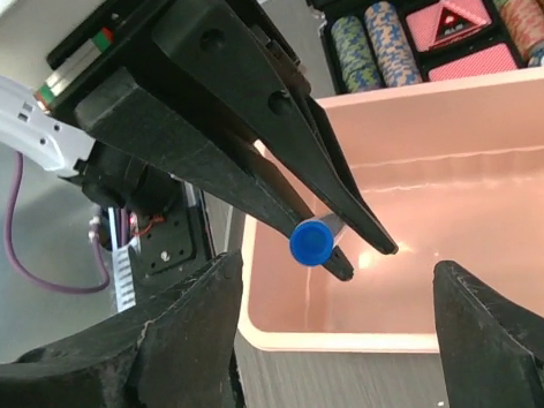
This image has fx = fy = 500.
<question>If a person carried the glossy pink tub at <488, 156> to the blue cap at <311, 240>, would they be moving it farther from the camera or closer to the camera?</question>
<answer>closer</answer>
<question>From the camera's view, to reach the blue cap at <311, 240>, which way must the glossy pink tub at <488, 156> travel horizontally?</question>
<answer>left</answer>
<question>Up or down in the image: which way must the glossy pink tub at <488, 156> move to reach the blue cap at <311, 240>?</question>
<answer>down</answer>
